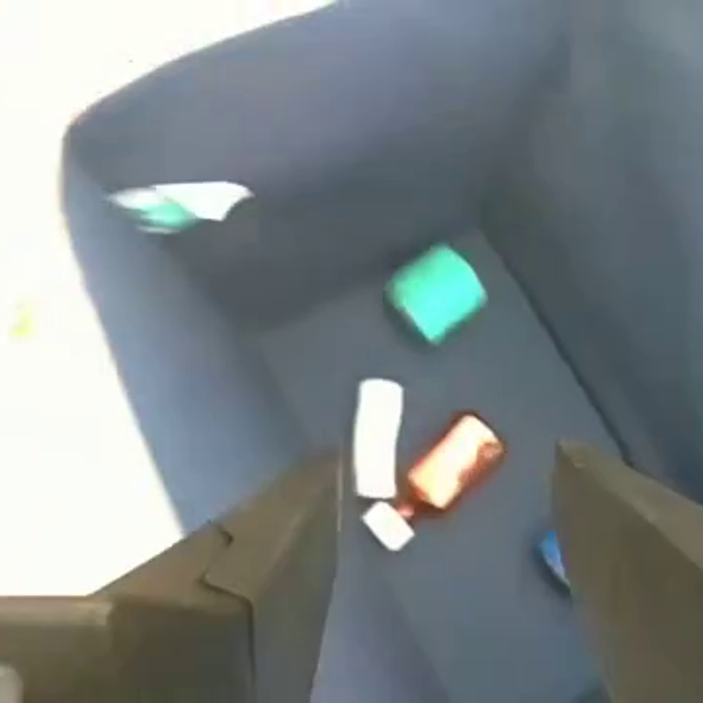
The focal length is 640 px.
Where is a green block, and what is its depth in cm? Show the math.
Pixel: (438, 293)
Edges: (401, 319), (471, 267)
Span in pixels = √((471 - 401)² + (319 - 267)²) = 87 px
Physical span ≈ 6.2 cm
Distance from the camera = focal length × physical span / span in pixels = 640 × 6.2 / 87 = 45.6 cm
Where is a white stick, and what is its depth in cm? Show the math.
Pixel: (377, 434)
Edges: (370, 499), (381, 379)
Span in pixels = √((381 - 370)² + (499 - 379)²) = 121 px
Physical span ≈ 8.6 cm
Distance from the camera = focal length × physical span / span in pixels = 640 × 8.6 / 121 = 45.5 cm
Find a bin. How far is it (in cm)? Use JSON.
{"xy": [618, 235], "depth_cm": 37.0}
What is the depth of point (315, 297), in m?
0.455
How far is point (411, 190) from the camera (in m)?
0.379
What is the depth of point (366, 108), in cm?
29.0
